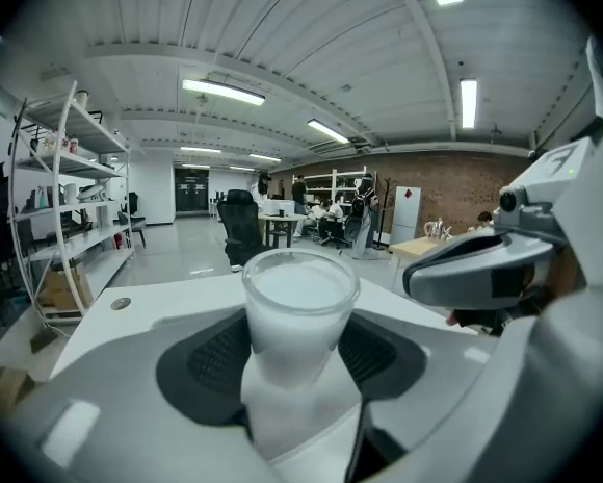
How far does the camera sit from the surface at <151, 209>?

I'd estimate 3.94 meters.

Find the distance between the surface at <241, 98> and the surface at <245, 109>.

I get 1.07 meters.

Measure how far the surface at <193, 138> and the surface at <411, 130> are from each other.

Looks like 5.57 meters.

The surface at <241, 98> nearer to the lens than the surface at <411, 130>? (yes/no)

Yes

